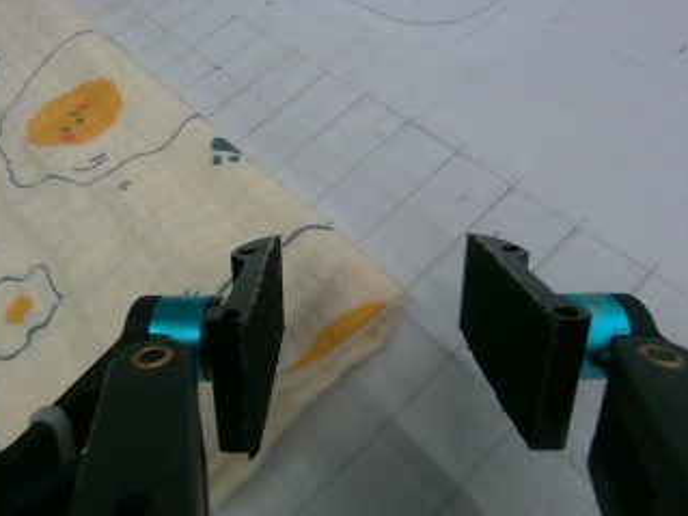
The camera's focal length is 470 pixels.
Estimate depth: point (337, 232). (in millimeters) 130 millimeters
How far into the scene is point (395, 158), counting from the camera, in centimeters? 14.3 centimeters
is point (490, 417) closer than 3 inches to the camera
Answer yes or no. No
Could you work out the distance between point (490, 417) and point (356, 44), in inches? 5.3 inches
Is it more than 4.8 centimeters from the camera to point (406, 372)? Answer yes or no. Yes
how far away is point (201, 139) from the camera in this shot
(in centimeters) 15.9 centimeters
